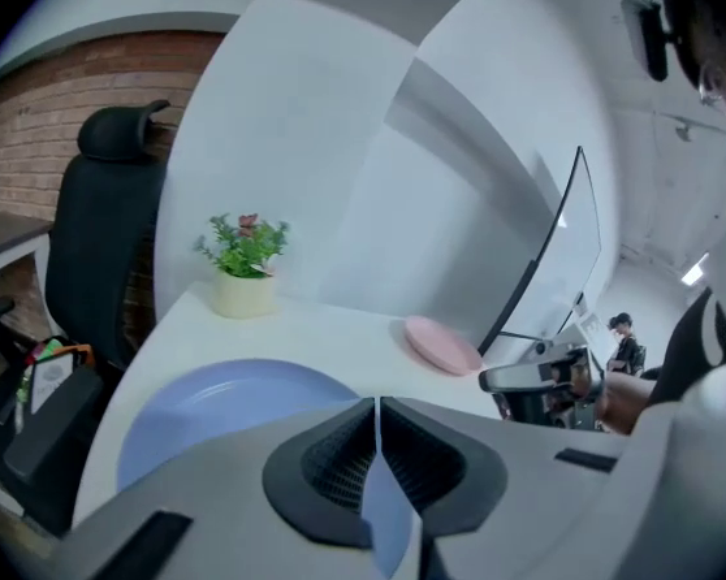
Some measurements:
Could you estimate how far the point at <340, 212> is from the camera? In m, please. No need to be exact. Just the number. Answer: 0.44
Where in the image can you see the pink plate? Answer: <441, 343>
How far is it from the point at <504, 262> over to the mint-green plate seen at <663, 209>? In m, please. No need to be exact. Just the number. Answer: not in this picture
